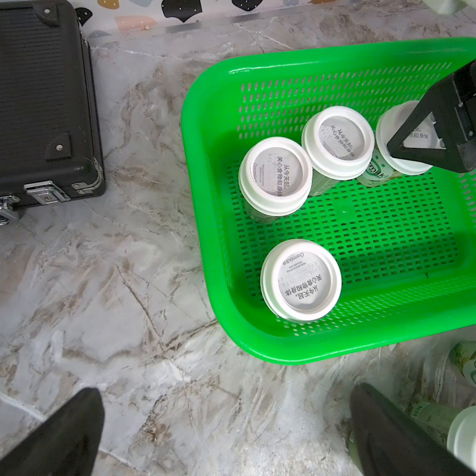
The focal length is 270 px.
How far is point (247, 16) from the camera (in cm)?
39.1
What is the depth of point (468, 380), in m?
0.292
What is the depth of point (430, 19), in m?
0.419
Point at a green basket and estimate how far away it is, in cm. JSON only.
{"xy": [456, 250], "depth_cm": 33.3}
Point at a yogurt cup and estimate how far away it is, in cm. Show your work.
Pixel: (276, 167)
Endpoints: (265, 139), (285, 215)
Span in pixels = √((285 - 265)² + (215 - 139)²) = 79 px
Real span ≈ 7.0 cm
Depth = focal length × real span / span in pixels = 270 × 7.0 / 79 = 23.9 cm
